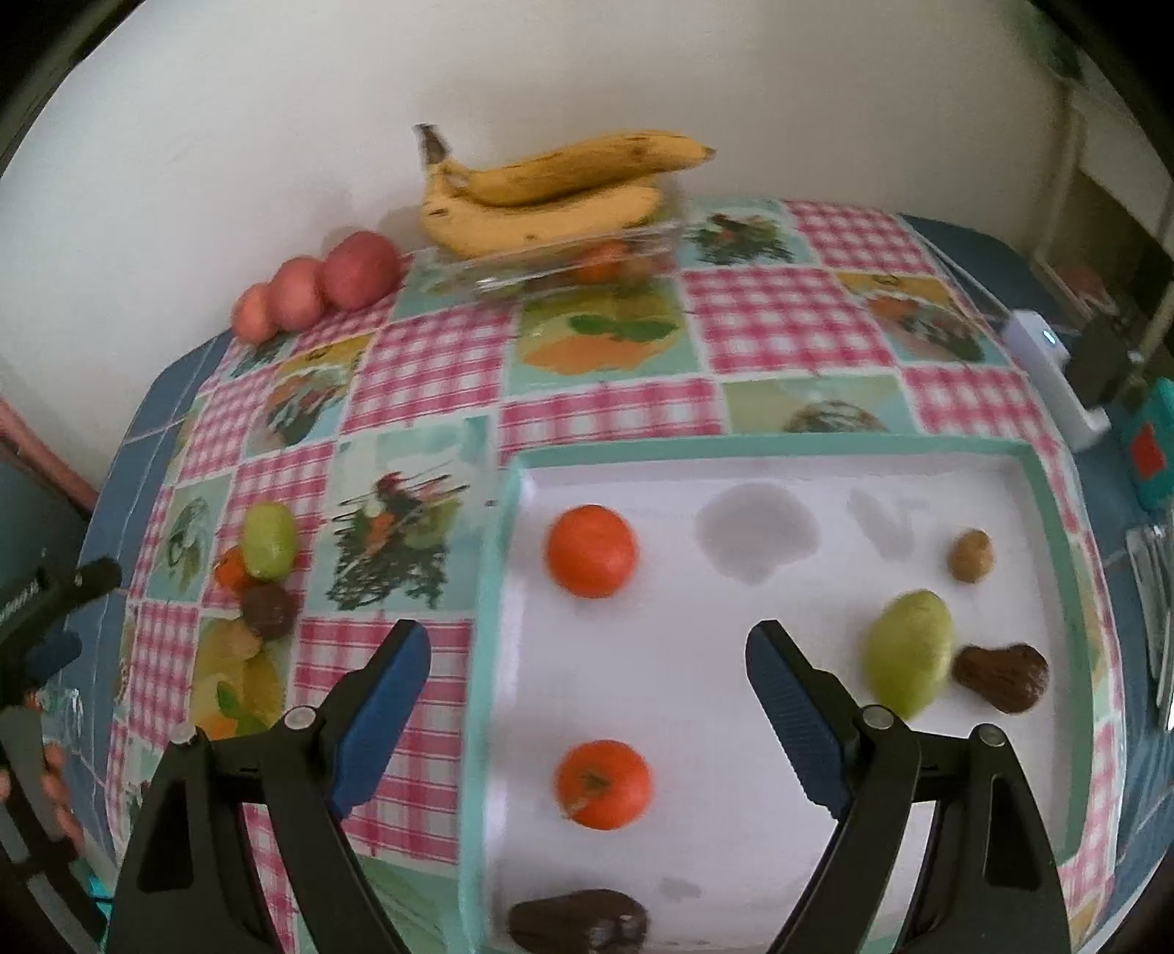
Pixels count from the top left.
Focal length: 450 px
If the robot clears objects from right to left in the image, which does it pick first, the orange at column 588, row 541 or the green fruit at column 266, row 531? The orange
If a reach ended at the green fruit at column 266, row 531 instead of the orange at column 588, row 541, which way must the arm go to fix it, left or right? Right
